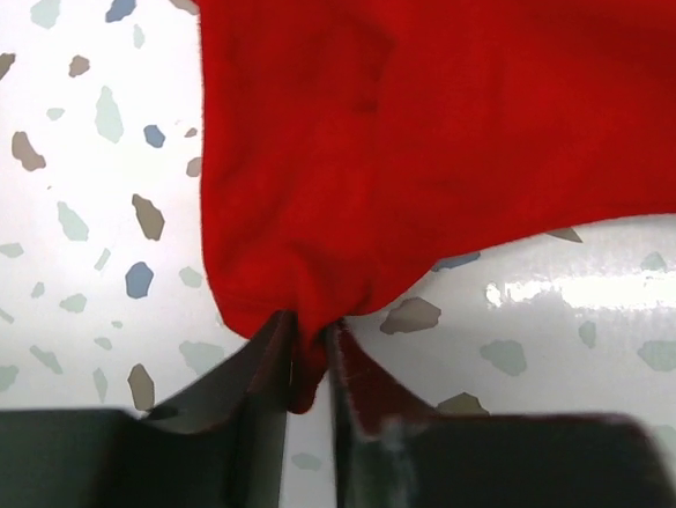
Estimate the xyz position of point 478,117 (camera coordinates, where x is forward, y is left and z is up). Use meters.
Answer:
(0.121, -0.038, 0.037)

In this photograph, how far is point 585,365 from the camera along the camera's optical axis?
5.57 inches

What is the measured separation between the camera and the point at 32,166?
0.599ft

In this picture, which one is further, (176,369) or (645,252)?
(176,369)

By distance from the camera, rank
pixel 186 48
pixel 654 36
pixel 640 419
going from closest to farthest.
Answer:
pixel 654 36 → pixel 640 419 → pixel 186 48

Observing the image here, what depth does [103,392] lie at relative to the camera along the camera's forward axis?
0.189 m

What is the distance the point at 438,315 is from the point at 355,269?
3.2cm

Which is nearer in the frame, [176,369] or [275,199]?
[275,199]

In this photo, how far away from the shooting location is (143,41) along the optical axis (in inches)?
6.44

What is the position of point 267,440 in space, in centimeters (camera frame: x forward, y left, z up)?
(8.8, 1.4, -3.7)

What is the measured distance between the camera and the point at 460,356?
0.151 meters

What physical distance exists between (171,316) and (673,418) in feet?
0.570

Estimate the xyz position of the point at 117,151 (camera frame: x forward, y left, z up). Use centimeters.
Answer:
(17.2, 8.6, 4.0)

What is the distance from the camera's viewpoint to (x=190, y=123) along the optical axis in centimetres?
16.3

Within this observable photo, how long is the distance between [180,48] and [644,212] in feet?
0.524

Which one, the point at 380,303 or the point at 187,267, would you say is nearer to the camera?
the point at 380,303

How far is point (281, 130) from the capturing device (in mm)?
150

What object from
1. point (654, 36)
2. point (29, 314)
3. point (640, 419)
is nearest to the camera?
point (654, 36)

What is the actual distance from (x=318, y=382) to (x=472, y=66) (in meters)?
0.108

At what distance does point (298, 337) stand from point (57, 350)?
4.72 inches

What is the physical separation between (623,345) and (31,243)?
8.89 inches

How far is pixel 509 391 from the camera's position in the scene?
14.8 cm

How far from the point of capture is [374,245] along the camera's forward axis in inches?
5.68
